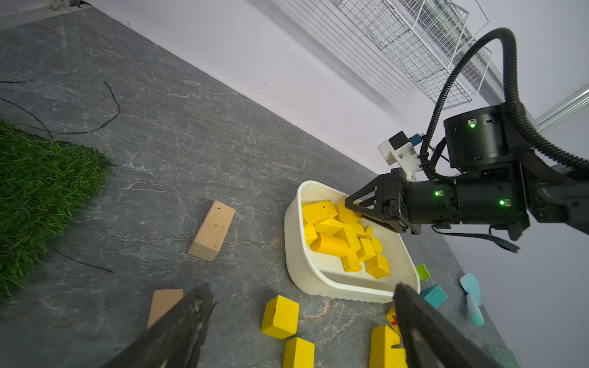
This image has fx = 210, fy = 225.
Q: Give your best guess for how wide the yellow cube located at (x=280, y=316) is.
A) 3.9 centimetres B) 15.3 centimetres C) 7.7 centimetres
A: A) 3.9 centimetres
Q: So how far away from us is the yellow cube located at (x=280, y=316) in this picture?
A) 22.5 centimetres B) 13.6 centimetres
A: A) 22.5 centimetres
